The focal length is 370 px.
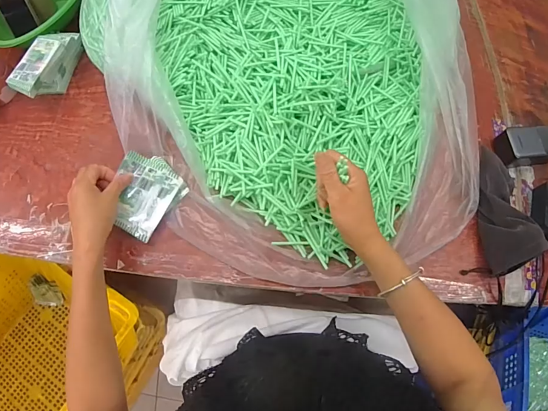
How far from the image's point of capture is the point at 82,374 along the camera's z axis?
35.1 centimetres

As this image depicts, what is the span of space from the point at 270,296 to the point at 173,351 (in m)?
0.192

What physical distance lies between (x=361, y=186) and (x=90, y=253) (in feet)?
1.082

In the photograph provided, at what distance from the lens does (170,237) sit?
0.501 metres

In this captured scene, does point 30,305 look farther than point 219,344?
Yes

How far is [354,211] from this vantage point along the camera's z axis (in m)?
0.420

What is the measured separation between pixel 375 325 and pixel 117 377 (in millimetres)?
404

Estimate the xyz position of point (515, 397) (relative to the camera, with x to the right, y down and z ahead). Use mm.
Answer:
(474, 349, 527)

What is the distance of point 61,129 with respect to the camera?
55.9 cm

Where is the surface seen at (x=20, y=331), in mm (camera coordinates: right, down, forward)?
(-697, 337, 805)

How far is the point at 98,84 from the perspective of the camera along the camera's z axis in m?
0.580

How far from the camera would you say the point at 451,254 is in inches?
19.70

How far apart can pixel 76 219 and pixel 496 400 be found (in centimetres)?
53.7

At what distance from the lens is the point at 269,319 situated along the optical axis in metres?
0.578

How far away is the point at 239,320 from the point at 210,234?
16.1cm

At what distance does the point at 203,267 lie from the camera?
0.488 m

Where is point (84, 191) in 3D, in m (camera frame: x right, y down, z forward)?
(-0.240, -0.022, 0.431)

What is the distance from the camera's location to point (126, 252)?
1.631 ft

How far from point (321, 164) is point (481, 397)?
31.5 cm
